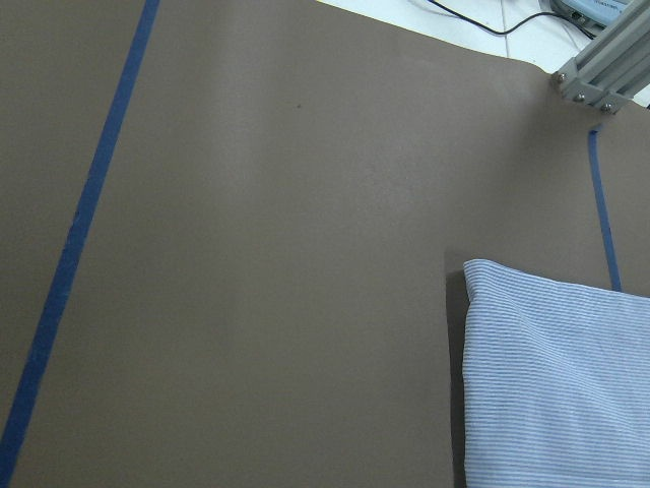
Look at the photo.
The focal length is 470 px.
The point at (210, 200) and the point at (115, 309) differ in depth, and the closer of them is the point at (115, 309).
Of the point at (160, 93) and the point at (157, 443), nearest the camera position is the point at (157, 443).
For the point at (417, 101) versus the point at (118, 79), the deeper object is the point at (417, 101).
The point at (166, 402) appears at a camera distance of 0.255 m.
The vector from the point at (115, 309) to the point at (160, 93) has a length of 0.154 m.
The distance from the point at (157, 443) to the point at (118, 79) is 0.235 m.
